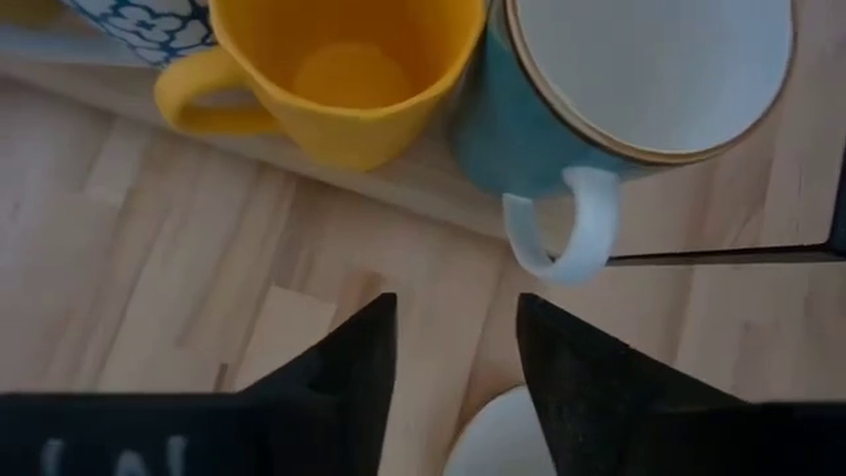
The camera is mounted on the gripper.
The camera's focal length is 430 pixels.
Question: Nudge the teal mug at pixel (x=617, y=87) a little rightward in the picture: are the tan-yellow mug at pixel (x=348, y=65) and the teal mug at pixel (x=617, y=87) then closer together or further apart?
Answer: further apart

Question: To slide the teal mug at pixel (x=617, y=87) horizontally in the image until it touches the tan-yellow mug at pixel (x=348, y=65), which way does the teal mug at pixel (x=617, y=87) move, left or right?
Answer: left

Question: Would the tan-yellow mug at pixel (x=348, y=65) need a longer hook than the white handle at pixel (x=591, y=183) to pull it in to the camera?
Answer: yes

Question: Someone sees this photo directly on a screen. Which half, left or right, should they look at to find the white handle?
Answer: right

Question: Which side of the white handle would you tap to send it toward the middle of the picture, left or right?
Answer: right

